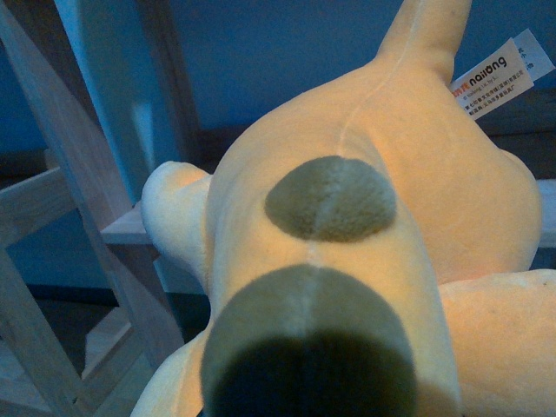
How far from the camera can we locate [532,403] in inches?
3.11

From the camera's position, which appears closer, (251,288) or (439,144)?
(251,288)

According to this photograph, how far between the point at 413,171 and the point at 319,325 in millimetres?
65

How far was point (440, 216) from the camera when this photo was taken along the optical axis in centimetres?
10.2

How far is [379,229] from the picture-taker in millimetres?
62

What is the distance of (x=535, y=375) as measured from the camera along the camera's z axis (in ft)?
0.257

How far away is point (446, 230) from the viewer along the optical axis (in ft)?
0.336

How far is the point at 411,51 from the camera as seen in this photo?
0.429ft

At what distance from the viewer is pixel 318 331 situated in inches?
2.11

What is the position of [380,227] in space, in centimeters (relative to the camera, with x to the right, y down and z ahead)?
(1.8, 0.3, 6.2)

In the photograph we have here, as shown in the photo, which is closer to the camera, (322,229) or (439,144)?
(322,229)

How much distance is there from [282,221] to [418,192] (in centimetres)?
5.6

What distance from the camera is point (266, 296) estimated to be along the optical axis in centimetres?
5.8

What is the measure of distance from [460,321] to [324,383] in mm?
52

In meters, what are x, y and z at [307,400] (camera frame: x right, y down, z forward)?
(0.005, 0.029, 0.052)

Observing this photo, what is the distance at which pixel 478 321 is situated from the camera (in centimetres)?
8.5

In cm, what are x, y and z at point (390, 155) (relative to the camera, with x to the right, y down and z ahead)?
(3.3, -1.6, 10.1)

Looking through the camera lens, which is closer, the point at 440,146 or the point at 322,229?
the point at 322,229

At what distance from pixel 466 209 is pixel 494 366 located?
0.146ft
